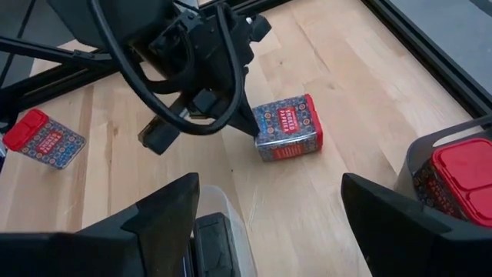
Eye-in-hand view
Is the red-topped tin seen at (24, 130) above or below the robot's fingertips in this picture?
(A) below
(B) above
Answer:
(B)
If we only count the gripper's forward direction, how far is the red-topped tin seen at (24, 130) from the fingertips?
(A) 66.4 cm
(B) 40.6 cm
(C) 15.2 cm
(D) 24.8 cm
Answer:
(D)
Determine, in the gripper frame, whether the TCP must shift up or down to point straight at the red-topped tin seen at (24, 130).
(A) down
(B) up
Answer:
(A)
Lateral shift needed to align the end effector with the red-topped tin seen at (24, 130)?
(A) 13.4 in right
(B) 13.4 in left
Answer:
(B)
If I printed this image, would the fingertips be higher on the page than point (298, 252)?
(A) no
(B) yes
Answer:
(B)
